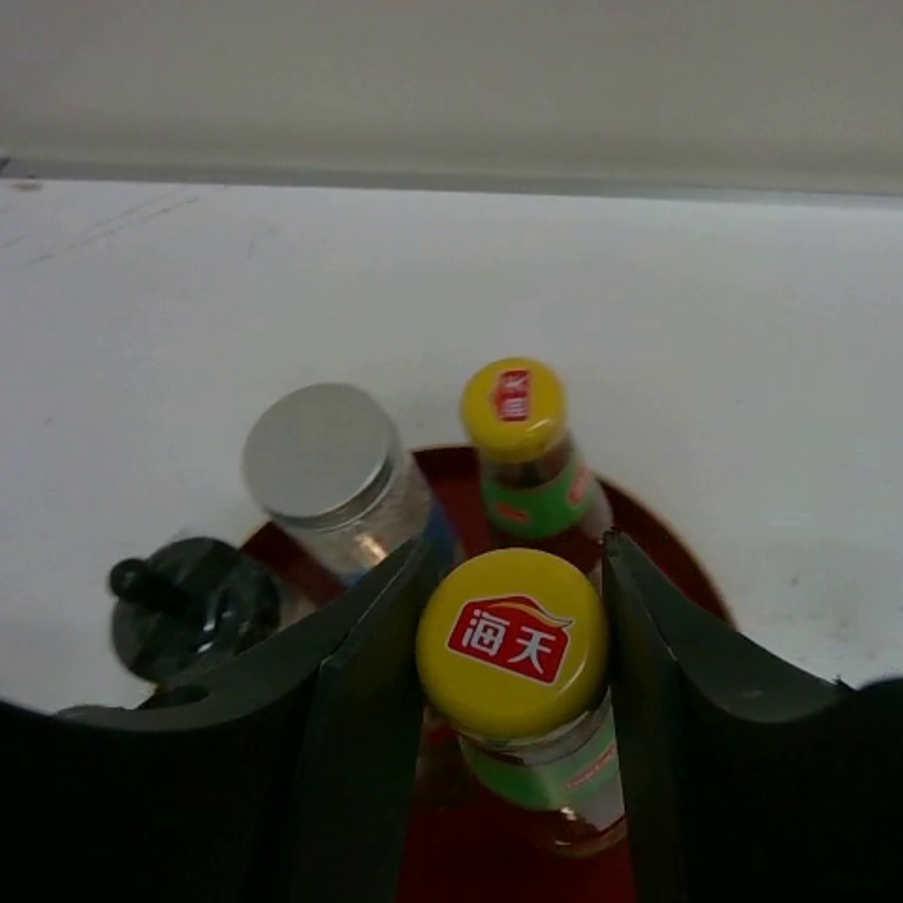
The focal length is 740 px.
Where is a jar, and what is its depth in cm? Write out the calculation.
Pixel: (546, 503)
Opposite edges: (481, 480), (582, 457)
Size in the image = √((582 - 481)² + (480 - 457)²) = 104 px
True size ≈ 3.5 cm
Depth = focal length · true size / size in the image = 740 · 3.5 / 104 = 24.9 cm
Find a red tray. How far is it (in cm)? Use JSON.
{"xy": [461, 856], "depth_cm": 33.9}
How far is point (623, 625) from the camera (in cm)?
10.5
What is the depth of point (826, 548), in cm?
38.9
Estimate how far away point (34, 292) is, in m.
0.557
